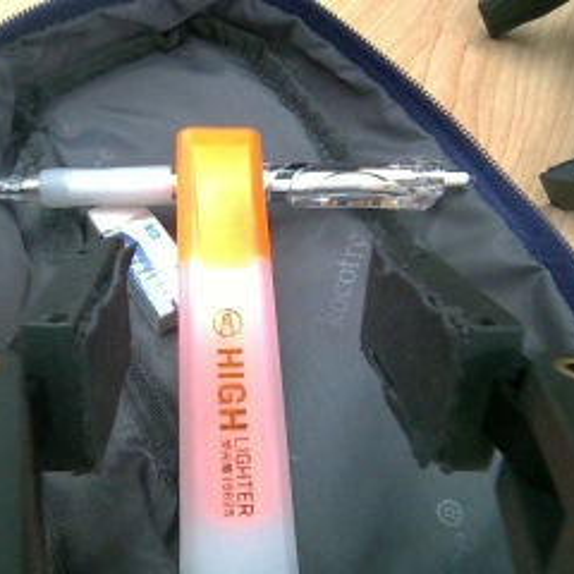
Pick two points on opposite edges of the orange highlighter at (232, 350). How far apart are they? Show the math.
Real size ≈ 2.4 cm
Endpoints: (181, 350), (279, 350)
Apparent size = 279 - 181 = 98 px
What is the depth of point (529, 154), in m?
0.207
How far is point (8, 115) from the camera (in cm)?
17.3
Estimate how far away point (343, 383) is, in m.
0.148
